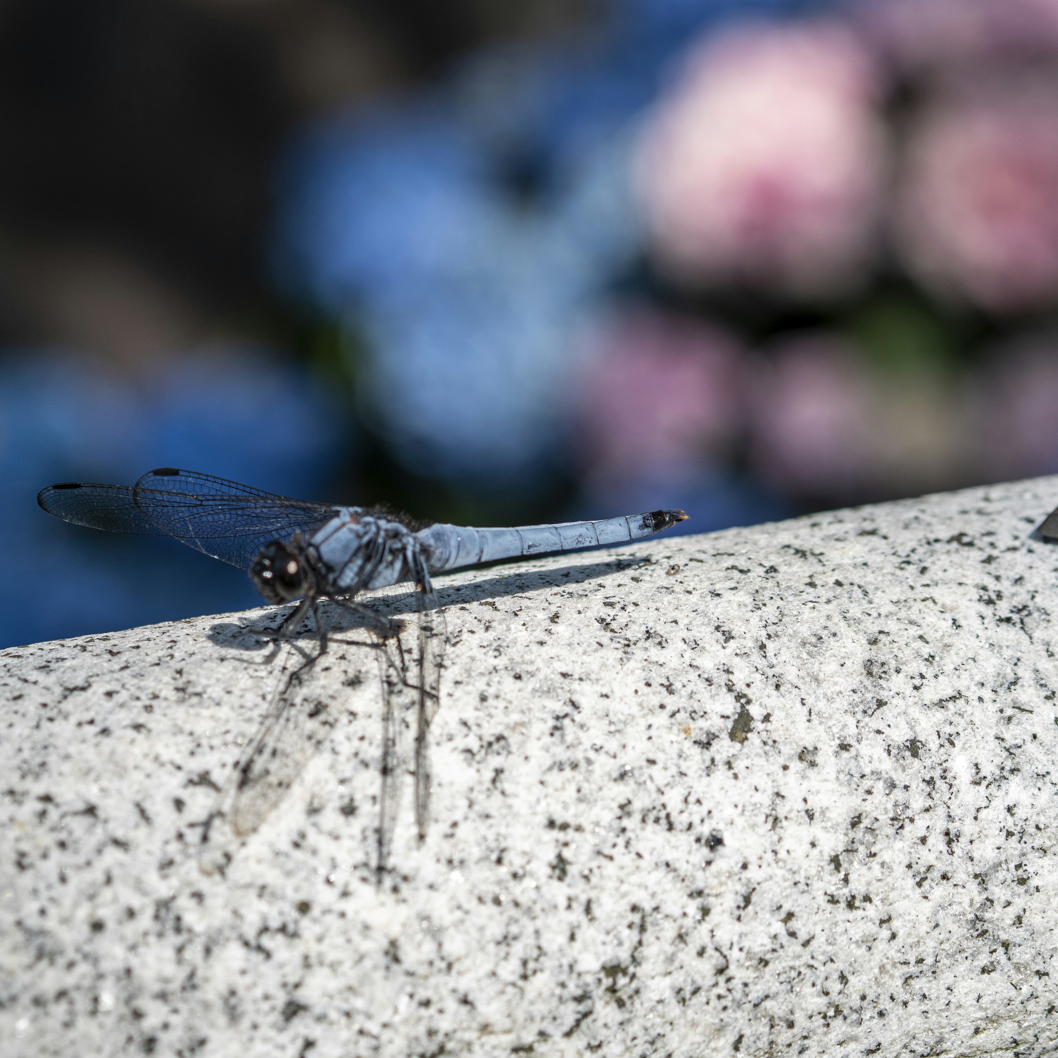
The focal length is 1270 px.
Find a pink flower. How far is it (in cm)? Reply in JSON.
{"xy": [768, 162], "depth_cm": 65.7}
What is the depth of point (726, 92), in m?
0.662
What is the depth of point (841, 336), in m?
0.714
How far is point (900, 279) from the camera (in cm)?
71.4
